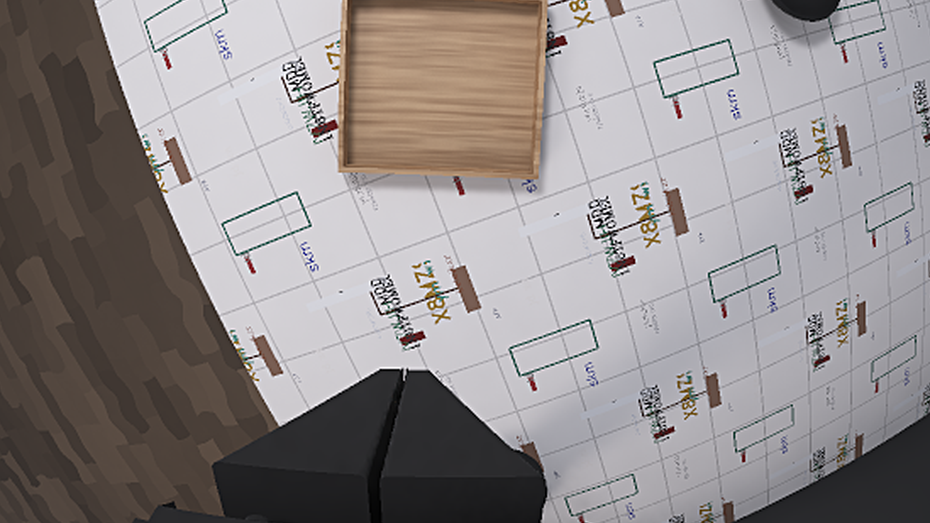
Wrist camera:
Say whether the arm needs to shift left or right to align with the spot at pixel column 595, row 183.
Right

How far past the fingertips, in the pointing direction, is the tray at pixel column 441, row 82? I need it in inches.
Roughly 10.0 in

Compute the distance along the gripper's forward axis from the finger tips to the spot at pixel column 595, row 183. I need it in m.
Roughly 0.259 m

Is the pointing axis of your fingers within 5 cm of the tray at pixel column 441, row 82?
Nope

